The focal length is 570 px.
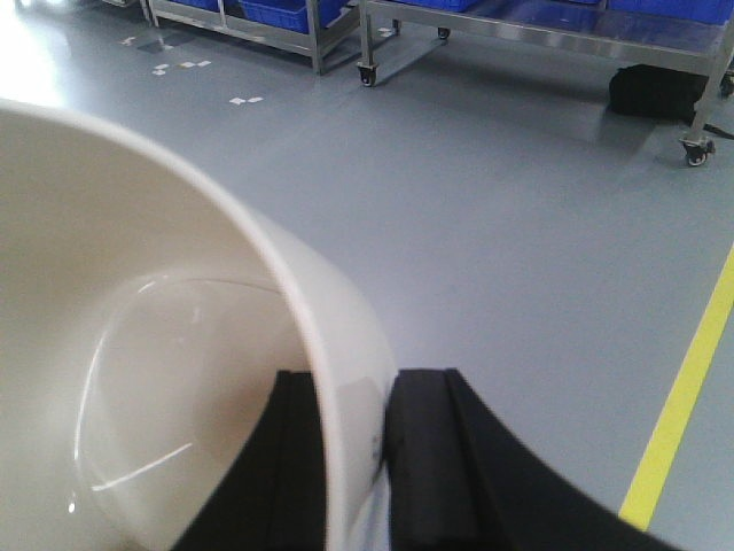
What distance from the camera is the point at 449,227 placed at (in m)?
1.75

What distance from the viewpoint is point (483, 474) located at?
8.0 cm

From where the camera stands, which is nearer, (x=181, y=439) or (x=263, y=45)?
(x=181, y=439)

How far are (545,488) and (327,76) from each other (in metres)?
2.72

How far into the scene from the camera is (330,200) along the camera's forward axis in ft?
6.19

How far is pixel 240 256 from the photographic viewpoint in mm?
163

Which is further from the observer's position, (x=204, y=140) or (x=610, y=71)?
(x=610, y=71)

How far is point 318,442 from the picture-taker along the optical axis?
9.0 centimetres

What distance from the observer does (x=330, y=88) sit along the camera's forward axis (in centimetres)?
253.7

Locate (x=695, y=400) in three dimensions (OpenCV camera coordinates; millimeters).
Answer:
(732, 323, 1254)

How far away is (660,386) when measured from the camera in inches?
50.54

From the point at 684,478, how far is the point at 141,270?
4.103 feet

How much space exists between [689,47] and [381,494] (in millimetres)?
2122

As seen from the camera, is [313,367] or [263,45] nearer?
[313,367]

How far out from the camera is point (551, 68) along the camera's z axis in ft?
8.52

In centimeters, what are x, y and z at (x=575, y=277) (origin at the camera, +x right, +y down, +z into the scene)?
(58.0, 6.3, 156.0)

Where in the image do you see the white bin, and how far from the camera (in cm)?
[138,343], 20.0 cm

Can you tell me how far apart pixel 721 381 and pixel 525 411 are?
460mm
